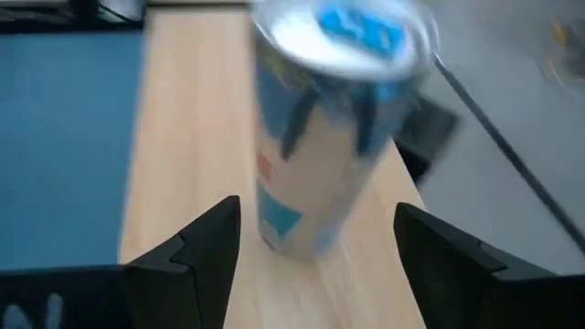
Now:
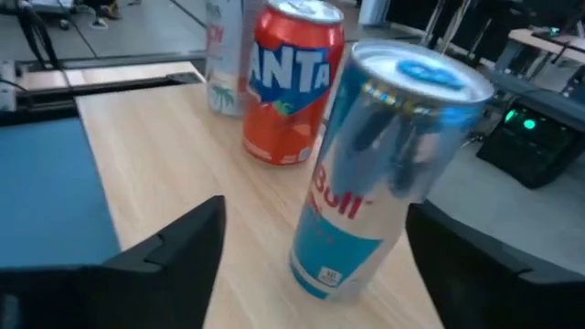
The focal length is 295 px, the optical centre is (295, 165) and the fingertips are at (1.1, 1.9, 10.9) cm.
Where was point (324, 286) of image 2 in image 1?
[272, 241]
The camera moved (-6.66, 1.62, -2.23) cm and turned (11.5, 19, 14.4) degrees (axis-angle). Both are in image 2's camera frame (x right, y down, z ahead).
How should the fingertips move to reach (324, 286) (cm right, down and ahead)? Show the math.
Same point in image 1: (272, 241)
Lens distortion: small
Corrected for the turn = (272, 241) rotated by (-11.5, -19, -14.4) degrees = (194, 335)
Disparity in x = 194 - 324 = -130 px
Pixels from centre = 194 - 295 = -101 px
Depth = (focal length · move right - pixels from centre · move ahead) / disparity = (295 · (-6.66) - (-101) · (-2.23)) / (-130) = (-1964.7 - 225.23) / (-130) = -2189.93 / (-130) = 16.8 cm
Right of the camera = (x - centre x) · depth / focal length = (324 - 295) · 16.8 / 295 = 1.7 cm
Down from the camera = (y - centre y) · depth / focal length = (286 - 165) · 16.8 / 295 = 6.9 cm
Offset = (right, down, depth) - fingertips = (1.7, 6.9, 16.8) - (1.1, 1.9, 10.9) = (0.6, 5.0, 5.9) cm
Between the fingers? no
